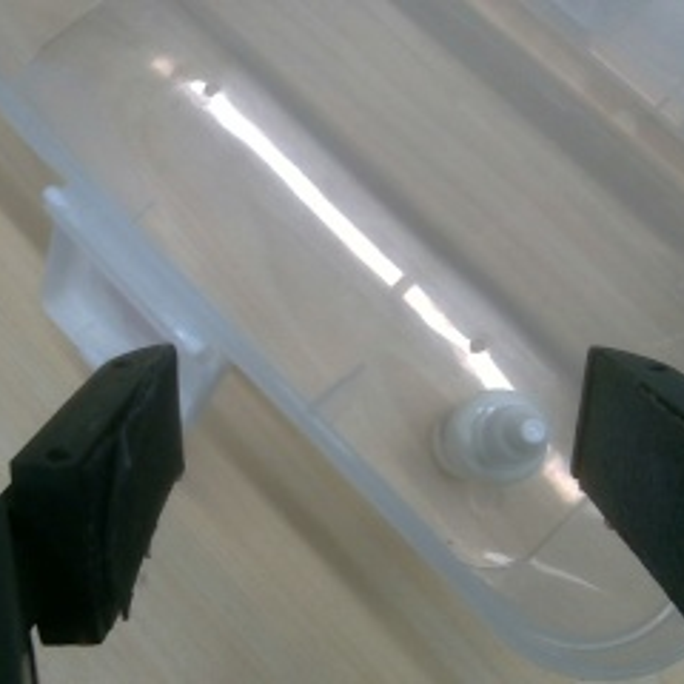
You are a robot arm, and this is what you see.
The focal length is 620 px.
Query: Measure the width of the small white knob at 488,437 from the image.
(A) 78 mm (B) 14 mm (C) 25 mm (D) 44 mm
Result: D
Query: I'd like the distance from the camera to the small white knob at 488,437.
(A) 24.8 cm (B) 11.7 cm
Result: A
